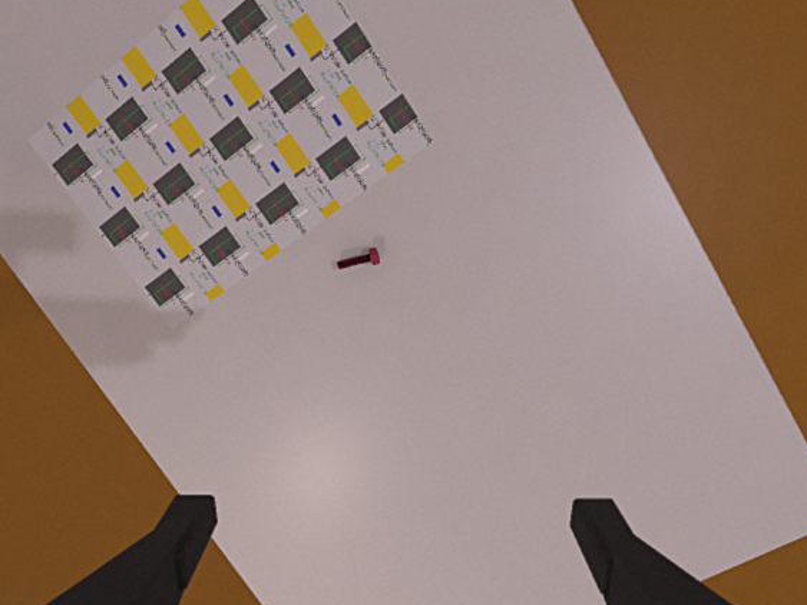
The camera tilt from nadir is 12°.
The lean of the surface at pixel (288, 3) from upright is 90°.
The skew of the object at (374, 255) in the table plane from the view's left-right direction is 14°.
